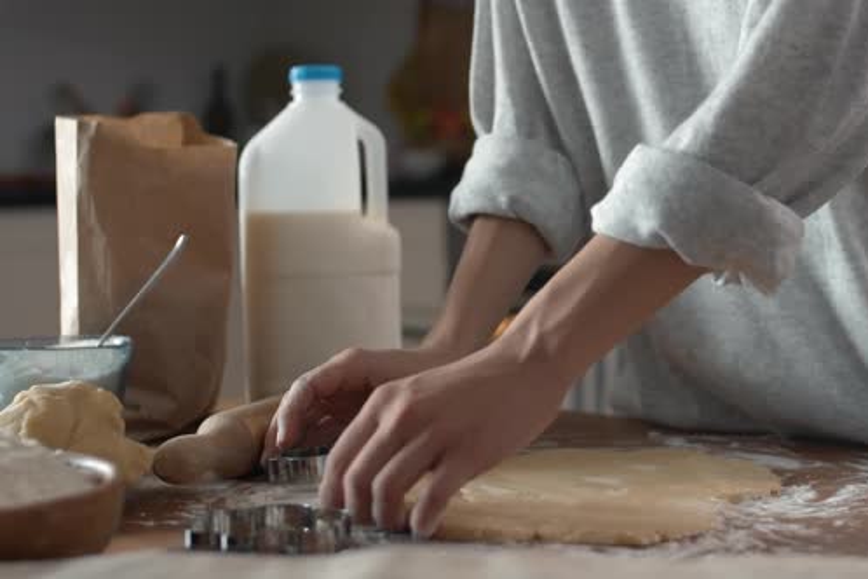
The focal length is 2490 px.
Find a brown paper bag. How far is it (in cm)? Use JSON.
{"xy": [133, 239], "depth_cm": 194.0}
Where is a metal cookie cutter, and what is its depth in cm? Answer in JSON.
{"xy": [283, 531], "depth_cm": 147.0}
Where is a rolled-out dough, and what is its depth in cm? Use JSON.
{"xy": [600, 497], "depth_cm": 164.6}
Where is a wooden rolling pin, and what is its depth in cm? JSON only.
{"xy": [218, 445], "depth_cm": 173.4}
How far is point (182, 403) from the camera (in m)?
1.943
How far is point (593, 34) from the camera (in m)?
1.960
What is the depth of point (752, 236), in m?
1.593
